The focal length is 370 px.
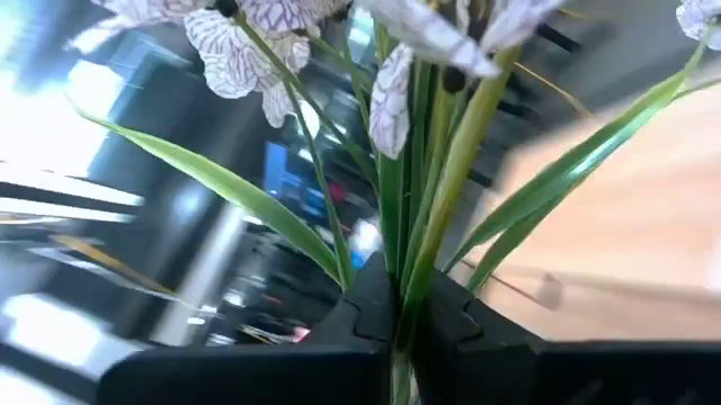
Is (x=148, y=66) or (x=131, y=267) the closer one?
(x=148, y=66)

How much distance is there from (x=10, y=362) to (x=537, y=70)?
494.6cm

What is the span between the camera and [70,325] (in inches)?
118.37

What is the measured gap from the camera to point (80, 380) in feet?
9.055

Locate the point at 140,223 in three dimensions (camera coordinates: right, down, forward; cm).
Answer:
(-213.4, 19.3, 340.1)

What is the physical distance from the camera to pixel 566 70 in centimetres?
299.4

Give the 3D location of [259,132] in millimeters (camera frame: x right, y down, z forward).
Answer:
(-1079, -709, 3653)

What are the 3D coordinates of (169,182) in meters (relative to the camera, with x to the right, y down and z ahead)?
(-1.906, -0.193, 3.495)

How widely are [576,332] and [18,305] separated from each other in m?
3.974

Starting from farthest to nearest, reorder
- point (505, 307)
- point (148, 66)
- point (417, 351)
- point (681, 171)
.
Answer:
1. point (148, 66)
2. point (505, 307)
3. point (681, 171)
4. point (417, 351)

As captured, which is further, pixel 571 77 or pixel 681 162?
pixel 571 77

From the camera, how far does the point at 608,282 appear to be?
0.297 metres

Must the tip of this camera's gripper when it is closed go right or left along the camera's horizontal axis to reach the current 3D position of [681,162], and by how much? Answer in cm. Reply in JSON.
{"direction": "right", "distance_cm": 23.8}

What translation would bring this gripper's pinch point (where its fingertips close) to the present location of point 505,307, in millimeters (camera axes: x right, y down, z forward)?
(246, 176, 566)

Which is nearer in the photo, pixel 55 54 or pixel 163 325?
pixel 55 54

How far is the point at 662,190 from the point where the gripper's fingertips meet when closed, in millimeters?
290

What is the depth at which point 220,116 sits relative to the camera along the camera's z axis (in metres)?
3.541

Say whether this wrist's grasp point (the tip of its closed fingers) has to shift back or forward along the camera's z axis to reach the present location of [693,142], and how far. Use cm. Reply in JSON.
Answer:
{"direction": "forward", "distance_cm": 17.5}

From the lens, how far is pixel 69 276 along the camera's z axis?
10.205 feet

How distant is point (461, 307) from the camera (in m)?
0.070

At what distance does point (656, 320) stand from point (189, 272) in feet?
12.356

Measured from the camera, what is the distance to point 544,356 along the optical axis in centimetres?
3.5

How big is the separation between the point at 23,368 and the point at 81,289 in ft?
2.194

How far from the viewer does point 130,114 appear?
2727 millimetres

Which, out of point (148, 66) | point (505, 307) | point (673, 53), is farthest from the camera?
point (148, 66)

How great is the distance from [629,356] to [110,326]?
407.9cm
